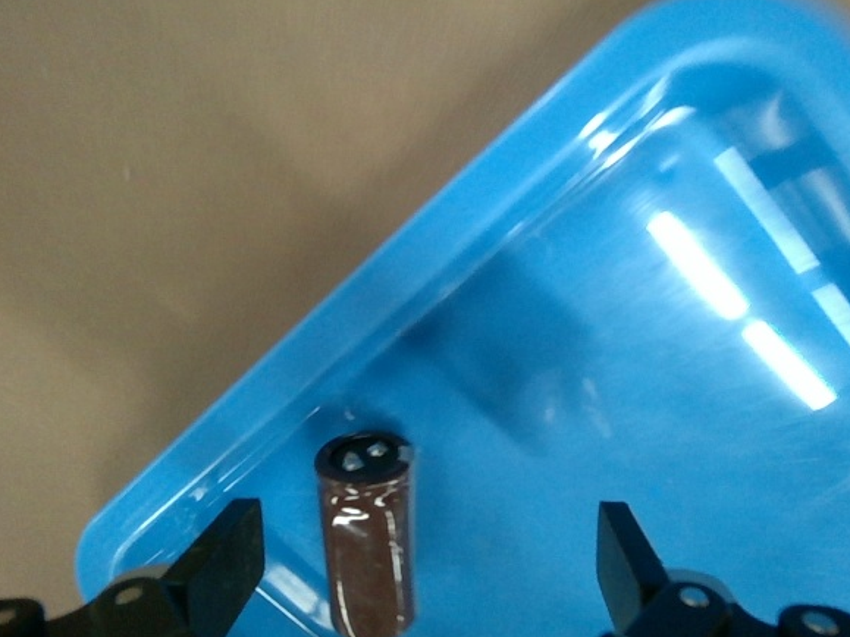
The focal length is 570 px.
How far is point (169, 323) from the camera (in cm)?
17.8
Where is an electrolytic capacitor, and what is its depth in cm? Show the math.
Pixel: (369, 536)
Endpoints: (324, 537), (412, 536)
Size in the image = sqrt((412 - 324)^2 + (537 - 536)^2) = 88 px
Physical size ≈ 2.5 cm
Distance from the camera = focal length * physical size / size in the image = 570 * 2.5 / 88 = 16.2 cm
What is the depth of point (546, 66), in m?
0.15
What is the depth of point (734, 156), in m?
0.15
